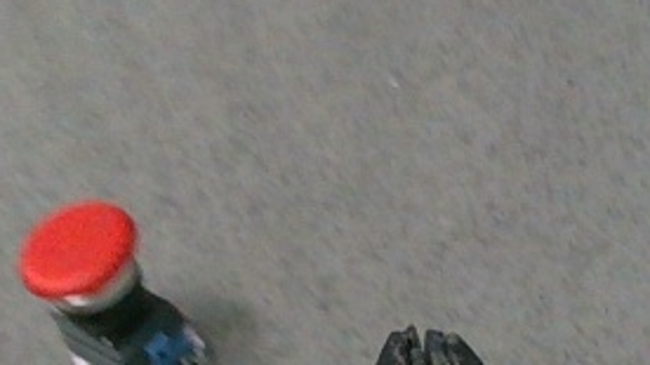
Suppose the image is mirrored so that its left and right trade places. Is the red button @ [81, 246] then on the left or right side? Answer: Right
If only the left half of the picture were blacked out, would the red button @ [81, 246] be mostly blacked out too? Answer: Yes
